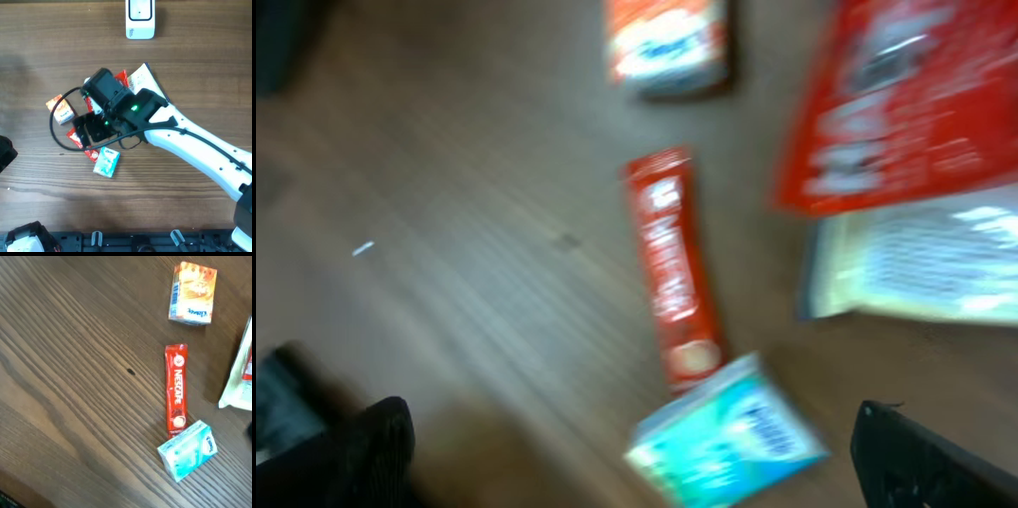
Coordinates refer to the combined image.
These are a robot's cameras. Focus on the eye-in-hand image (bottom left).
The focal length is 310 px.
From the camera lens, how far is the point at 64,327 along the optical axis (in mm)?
375

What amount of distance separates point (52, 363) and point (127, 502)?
213mm

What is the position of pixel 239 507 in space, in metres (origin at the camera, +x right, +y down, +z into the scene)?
(0.173, 0.192, 0.482)

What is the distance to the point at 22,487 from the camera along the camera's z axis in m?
0.379

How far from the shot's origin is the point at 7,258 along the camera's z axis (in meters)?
0.347

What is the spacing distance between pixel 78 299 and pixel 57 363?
8.4 centimetres

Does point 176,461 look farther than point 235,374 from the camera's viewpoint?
No

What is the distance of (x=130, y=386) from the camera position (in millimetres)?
408

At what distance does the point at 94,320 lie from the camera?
38.5 cm

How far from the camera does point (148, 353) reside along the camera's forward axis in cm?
41.2

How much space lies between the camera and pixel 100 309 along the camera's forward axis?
38.6cm

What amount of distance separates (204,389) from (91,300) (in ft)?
0.664

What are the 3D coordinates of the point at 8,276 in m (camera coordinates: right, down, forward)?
(-0.137, -0.123, 0.349)

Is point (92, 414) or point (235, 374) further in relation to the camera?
point (235, 374)

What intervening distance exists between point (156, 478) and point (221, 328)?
0.231 meters

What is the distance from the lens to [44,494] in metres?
0.388

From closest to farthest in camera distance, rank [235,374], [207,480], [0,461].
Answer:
[0,461] → [235,374] → [207,480]

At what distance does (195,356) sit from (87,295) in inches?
6.78

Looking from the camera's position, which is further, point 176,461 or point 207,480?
point 207,480

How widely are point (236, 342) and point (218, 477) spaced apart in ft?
0.659

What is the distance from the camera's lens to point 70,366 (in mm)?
382

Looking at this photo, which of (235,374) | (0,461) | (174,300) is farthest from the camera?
(235,374)

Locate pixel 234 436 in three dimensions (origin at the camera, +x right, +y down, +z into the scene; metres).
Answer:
(0.162, 0.081, 0.467)
